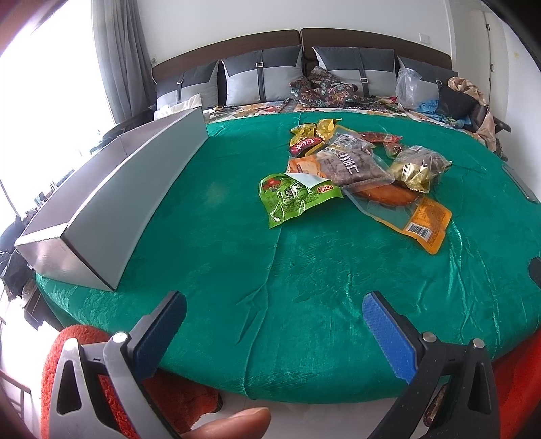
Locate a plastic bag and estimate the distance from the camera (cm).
408,88, 91 centimeters
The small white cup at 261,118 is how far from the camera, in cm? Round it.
small white cup not found
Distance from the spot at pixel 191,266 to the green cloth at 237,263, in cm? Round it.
5
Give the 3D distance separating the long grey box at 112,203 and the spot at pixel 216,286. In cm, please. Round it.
16
